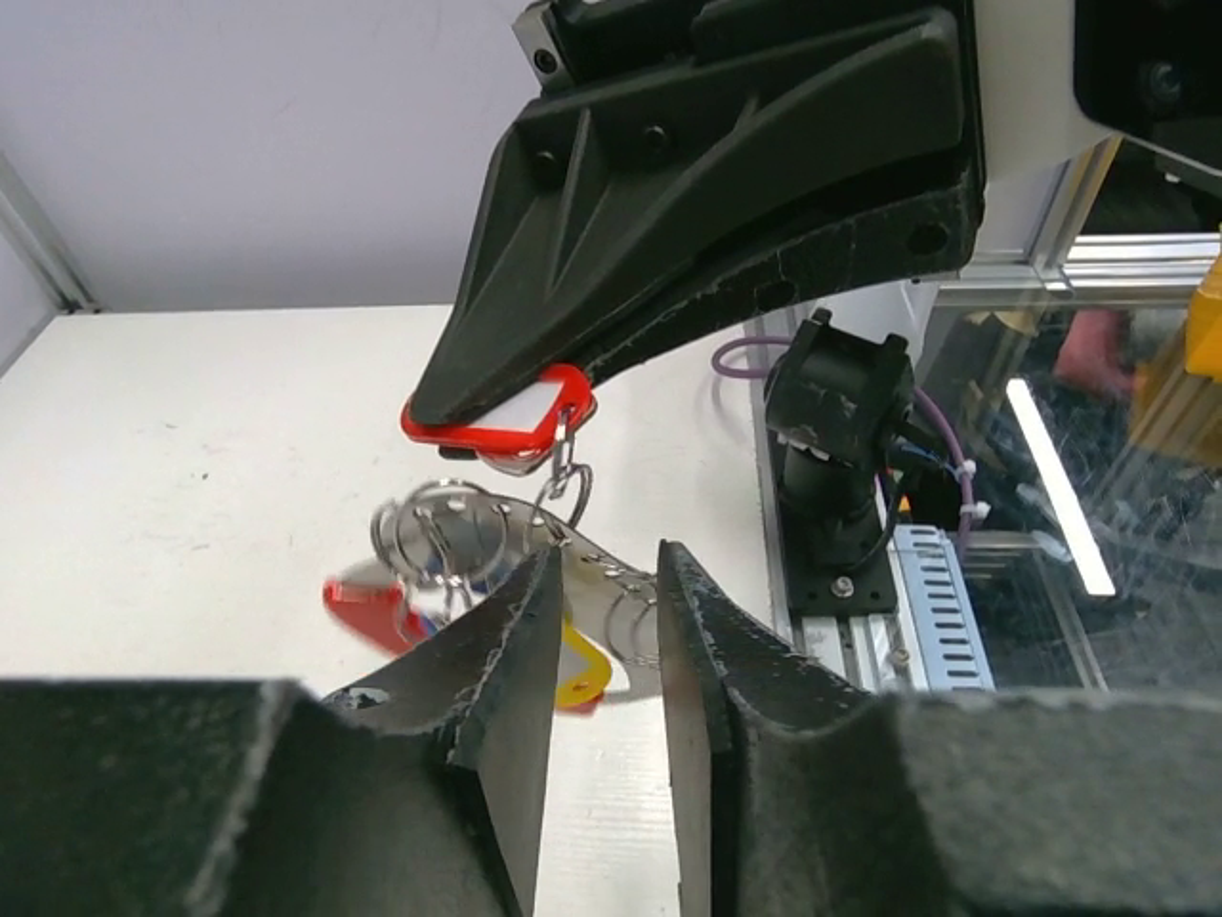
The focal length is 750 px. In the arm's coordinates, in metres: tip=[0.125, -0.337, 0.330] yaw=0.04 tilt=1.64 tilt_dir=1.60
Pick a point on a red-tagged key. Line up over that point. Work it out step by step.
Red-tagged key: pixel (520, 428)
Going straight down, the gripper lands: below the picture
Offset right in the picture: about -0.017 m
Offset up in the picture: about 0.018 m
Picture right, in the arm's axes = (cos(yaw), sin(yaw)) = (cos(0.04), sin(0.04)) = (0.999, 0.040)
Picture up, in the arm's axes = (-sin(yaw), cos(yaw)) = (-0.040, 0.999)
Move = offset right * picture right + offset up * picture up = -0.017 * (0.999, 0.040) + 0.018 * (-0.040, 0.999) = (-0.018, 0.017) m
New position = tip + move = (0.125, -0.337) + (-0.018, 0.017) = (0.107, -0.320) m
Length of the move = sqrt((-0.018)^2 + 0.017^2) = 0.025 m
Lined up to begin with (within 0.02 m)? 0.025 >= 0.02, so no
